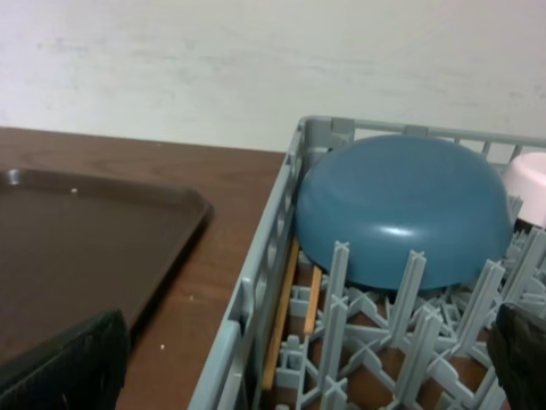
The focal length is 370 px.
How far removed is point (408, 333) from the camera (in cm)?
28.1

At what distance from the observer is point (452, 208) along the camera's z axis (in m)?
0.266

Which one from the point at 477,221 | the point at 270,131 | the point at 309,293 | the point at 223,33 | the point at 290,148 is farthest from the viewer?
the point at 270,131

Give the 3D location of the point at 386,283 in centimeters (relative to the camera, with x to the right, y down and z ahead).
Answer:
(8.6, 5.9, 27.4)

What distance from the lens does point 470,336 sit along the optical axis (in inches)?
10.46

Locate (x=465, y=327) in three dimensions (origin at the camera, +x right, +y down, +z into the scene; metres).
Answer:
(0.145, 0.092, 0.265)

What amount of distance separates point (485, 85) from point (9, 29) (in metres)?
0.732

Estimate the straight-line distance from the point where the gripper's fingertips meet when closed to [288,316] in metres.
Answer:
0.217

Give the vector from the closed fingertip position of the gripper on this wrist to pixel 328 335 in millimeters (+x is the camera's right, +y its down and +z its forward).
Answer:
(26, 43, 124)

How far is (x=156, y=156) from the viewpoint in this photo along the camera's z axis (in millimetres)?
596

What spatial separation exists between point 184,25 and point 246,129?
0.578ft

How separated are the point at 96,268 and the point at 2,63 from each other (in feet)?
1.561

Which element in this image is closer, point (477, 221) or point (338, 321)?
point (338, 321)

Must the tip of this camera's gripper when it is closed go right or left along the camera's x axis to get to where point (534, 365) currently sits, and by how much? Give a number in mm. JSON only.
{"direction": "right", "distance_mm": 48}

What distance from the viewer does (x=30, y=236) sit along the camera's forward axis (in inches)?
15.85

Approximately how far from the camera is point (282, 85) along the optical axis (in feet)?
1.884

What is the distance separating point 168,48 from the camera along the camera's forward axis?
574 mm

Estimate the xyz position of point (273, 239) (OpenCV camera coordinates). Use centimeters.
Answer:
(0.1, 2.5, 26.3)

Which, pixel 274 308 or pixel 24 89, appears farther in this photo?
pixel 24 89

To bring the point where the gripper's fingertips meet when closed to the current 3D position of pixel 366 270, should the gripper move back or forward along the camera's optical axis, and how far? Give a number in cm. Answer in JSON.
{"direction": "forward", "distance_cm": 18.2}

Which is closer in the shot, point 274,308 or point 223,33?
point 274,308

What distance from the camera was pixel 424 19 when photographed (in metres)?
0.498

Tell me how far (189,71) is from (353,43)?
10.02 inches

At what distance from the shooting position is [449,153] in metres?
0.323

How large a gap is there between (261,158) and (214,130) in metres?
0.096

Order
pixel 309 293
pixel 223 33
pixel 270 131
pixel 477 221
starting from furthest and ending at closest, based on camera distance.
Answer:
pixel 270 131, pixel 223 33, pixel 309 293, pixel 477 221

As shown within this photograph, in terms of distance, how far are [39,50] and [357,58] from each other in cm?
50.0
